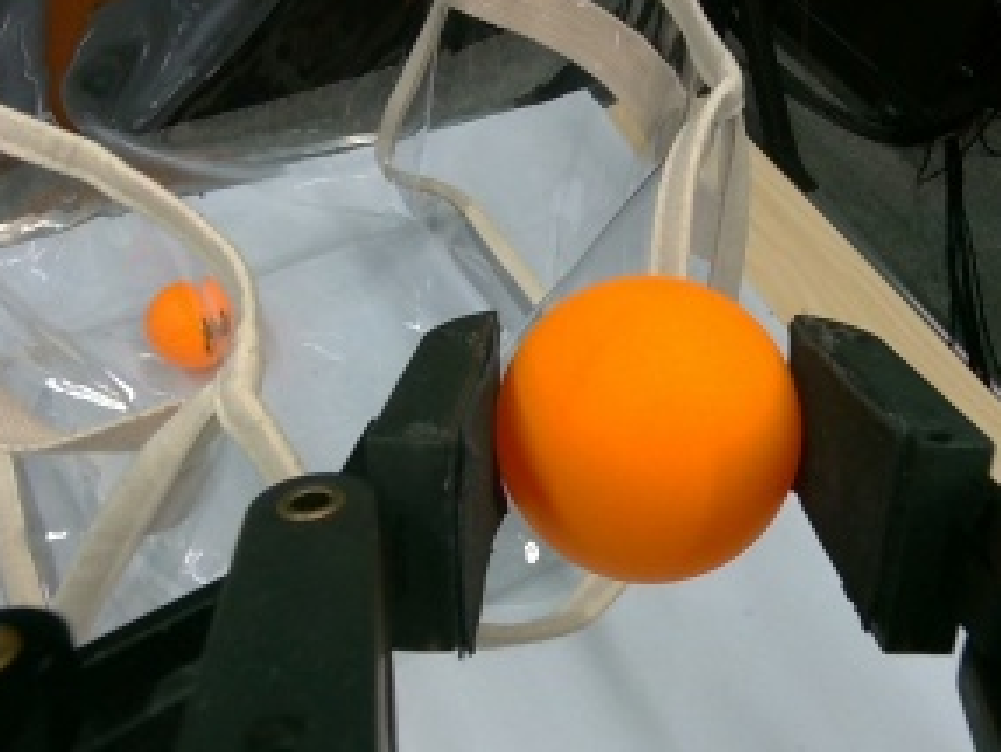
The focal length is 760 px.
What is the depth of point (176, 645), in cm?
6.6
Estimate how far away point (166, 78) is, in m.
0.28
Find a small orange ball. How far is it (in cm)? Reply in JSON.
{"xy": [190, 313], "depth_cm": 32.7}
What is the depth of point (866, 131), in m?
1.53
